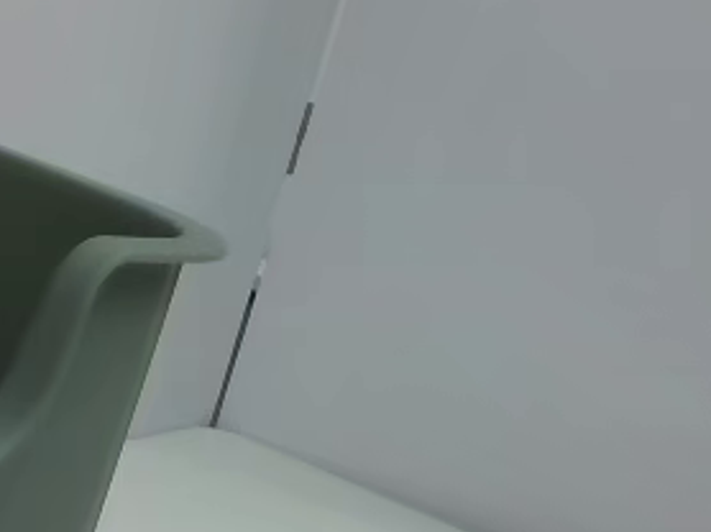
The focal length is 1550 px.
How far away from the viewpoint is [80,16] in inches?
27.42

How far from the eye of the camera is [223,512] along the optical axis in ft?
2.58

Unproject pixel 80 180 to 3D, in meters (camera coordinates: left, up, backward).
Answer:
(0.063, 0.020, -0.359)

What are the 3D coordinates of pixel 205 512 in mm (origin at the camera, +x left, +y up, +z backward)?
(75, -125, -778)

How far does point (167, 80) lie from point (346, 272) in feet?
0.67

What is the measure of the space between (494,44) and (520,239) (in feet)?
0.36

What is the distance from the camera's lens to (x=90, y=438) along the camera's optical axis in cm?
29.8

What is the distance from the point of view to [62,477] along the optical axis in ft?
0.96

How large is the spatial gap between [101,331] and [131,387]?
0.104ft

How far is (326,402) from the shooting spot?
94.5 centimetres

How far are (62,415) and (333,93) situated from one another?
0.67m

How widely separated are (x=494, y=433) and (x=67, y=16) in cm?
37.2

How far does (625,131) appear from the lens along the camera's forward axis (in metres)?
0.89

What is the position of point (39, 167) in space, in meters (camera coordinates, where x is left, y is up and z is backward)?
(0.074, 0.023, -0.363)

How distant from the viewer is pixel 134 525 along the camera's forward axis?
0.72m

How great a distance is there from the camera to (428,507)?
0.93m

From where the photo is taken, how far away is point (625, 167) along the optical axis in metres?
0.89

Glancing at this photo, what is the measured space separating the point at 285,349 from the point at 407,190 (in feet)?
0.40
